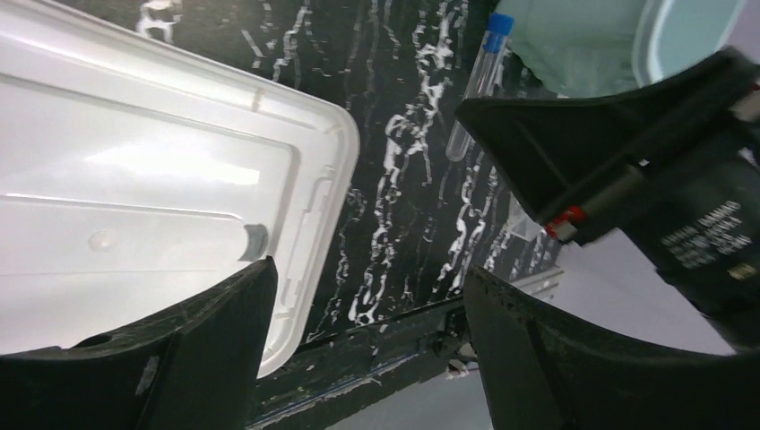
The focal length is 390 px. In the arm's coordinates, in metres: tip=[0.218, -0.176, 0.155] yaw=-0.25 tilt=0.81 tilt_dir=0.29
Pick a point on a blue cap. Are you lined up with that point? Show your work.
Blue cap: pixel (499, 21)
Spot straight below the gripper: (220, 169)
Offset right in the picture ≈ 0.120 m
Offset up in the picture ≈ 0.082 m
Picture right, in the arm's axes = (cos(yaw), sin(yaw)) = (cos(-0.25), sin(-0.25)) = (0.969, -0.247)
Picture up, in the arm's axes = (-sin(yaw), cos(yaw)) = (0.247, 0.969)
Move = offset right * picture right + offset up * picture up = 0.120 * (0.969, -0.247) + 0.082 * (0.247, 0.969) = (0.137, 0.050) m
Goal = tip + move = (0.218, -0.176) + (0.137, 0.050) = (0.355, -0.126) m
Length of the move = sqrt(0.137^2 + 0.050^2) = 0.146 m
Lined up (within 0.02 m)? 0.146 >= 0.02, so no
